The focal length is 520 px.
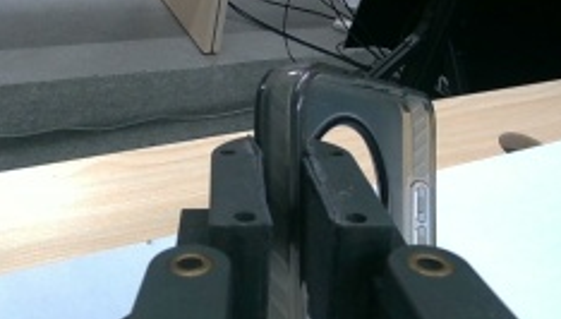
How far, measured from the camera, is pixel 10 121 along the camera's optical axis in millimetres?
1345

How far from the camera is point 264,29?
1.97 metres

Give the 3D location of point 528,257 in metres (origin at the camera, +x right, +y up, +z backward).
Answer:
(0.155, -0.062, -0.343)

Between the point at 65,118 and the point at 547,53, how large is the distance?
123.7 cm

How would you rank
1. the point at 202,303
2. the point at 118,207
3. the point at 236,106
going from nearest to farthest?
the point at 202,303
the point at 118,207
the point at 236,106

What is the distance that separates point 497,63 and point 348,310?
1.45 metres

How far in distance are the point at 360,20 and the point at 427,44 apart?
0.21 meters

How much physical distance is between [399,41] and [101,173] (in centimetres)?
134.4

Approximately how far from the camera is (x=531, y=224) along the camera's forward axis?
0.37 m

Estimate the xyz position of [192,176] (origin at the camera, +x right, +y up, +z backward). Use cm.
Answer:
(-6.2, -1.2, -36.5)

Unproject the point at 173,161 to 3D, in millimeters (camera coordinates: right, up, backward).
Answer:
(-78, -2, -373)

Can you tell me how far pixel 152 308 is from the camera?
0.06 meters

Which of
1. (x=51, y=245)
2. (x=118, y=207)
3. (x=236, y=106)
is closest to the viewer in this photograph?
(x=51, y=245)

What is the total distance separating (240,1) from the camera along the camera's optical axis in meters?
2.10

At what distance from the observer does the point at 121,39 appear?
1758mm

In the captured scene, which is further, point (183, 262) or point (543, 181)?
point (543, 181)

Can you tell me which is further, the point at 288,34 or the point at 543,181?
the point at 288,34

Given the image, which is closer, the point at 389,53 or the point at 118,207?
the point at 118,207

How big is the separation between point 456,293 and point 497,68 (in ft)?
4.78

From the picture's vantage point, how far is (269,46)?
6.163ft

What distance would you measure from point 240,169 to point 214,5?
164.2cm

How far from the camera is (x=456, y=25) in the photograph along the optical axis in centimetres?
142.6

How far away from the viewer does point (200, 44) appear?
1786 mm
